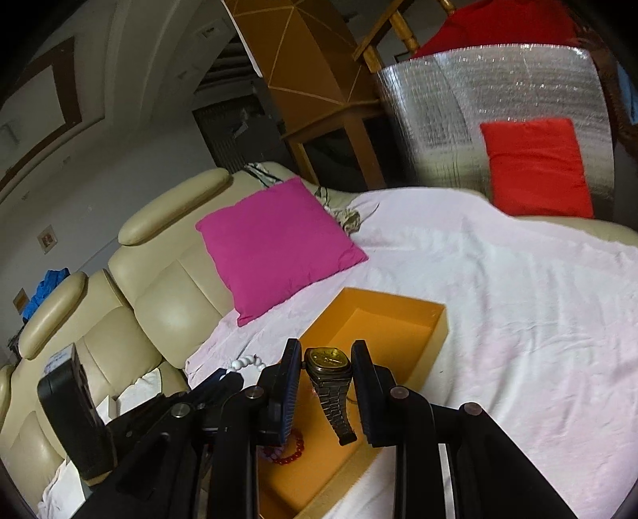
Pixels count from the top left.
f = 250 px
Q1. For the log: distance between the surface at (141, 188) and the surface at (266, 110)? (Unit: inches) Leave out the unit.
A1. 113.1

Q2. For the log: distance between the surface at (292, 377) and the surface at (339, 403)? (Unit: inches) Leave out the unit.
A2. 1.1

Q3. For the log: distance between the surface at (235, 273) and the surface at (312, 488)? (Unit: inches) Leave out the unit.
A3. 21.1

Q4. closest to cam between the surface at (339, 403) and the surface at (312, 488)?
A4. surface at (339, 403)

